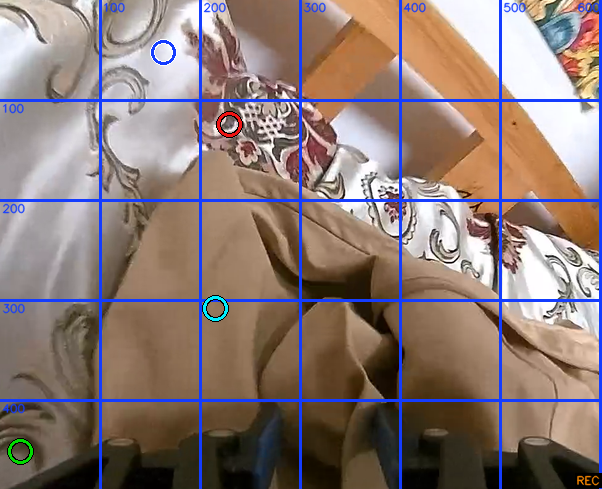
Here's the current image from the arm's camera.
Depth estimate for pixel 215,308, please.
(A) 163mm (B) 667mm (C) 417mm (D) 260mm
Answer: A
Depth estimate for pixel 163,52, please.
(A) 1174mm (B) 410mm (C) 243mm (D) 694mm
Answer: C
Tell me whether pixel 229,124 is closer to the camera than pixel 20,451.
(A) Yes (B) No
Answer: B
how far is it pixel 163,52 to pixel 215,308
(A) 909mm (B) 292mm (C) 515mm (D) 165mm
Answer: D
